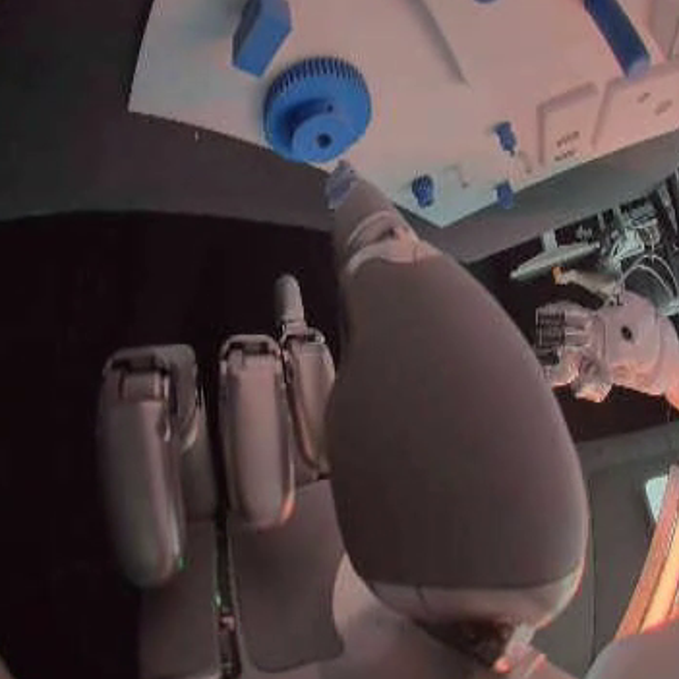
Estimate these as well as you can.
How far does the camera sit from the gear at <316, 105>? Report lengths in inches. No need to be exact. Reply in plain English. The estimated depth of the gear at <316, 105> from the camera is 4 in.
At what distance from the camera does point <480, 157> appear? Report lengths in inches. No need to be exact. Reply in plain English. The estimated depth of point <480, 157> from the camera is 8 in.
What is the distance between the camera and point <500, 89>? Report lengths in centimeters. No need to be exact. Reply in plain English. Point <500, 89> has a depth from the camera of 12 cm.
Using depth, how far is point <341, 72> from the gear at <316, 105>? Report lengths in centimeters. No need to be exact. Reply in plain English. Straight-line distance, point <341, 72> to the gear at <316, 105>: 2 cm.
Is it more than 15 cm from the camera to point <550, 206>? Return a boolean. True
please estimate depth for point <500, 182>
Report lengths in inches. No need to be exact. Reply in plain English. The camera is separated from point <500, 182> by 10 in.
